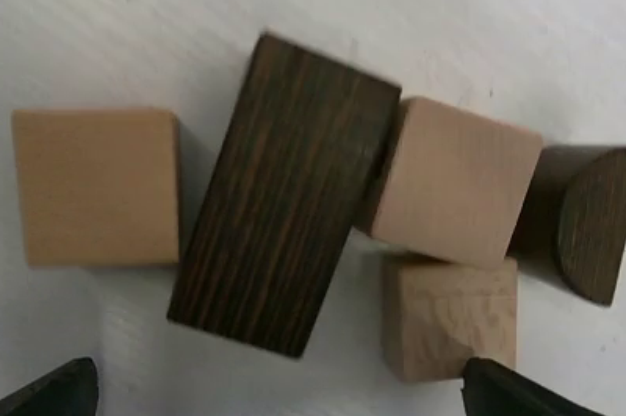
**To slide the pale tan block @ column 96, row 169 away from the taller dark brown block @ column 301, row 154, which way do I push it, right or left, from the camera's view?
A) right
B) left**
B) left

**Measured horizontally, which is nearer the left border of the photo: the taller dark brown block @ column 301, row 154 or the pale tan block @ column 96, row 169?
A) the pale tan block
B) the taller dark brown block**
A) the pale tan block

